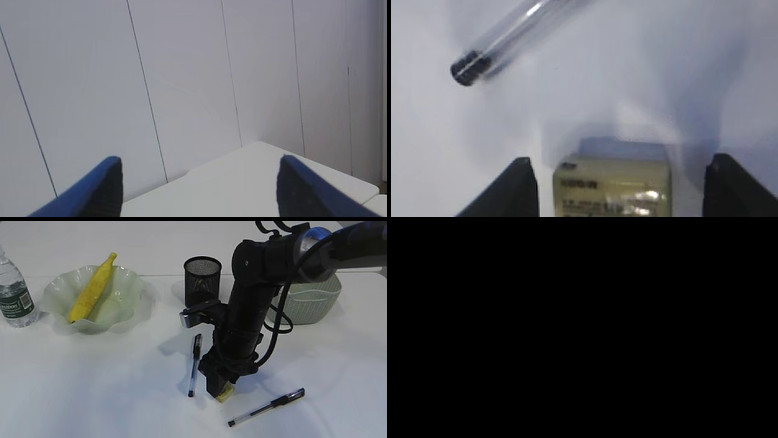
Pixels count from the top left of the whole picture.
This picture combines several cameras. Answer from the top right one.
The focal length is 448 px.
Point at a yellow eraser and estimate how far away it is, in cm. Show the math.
Position in the image: (615, 202)
Endpoints: (554, 200), (670, 205)
Size in pixels = √((670 - 554)² + (205 - 200)²) = 116 px
Real size ≈ 3.2 cm
Distance = focal length · real size / size in pixels = 448 · 3.2 / 116 = 12.4 cm
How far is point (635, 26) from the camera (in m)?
0.118
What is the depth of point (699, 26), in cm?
11.4
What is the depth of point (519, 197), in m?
0.099
